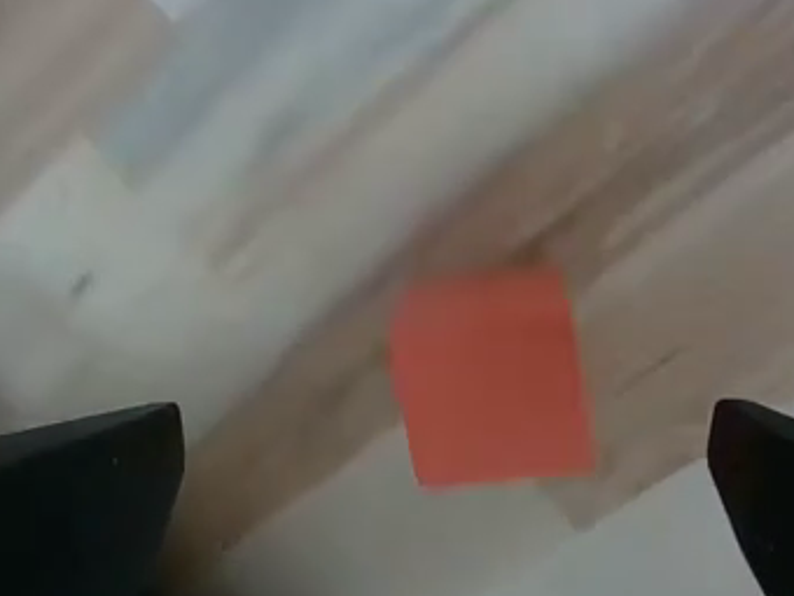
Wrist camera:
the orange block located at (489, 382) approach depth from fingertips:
18 millimetres
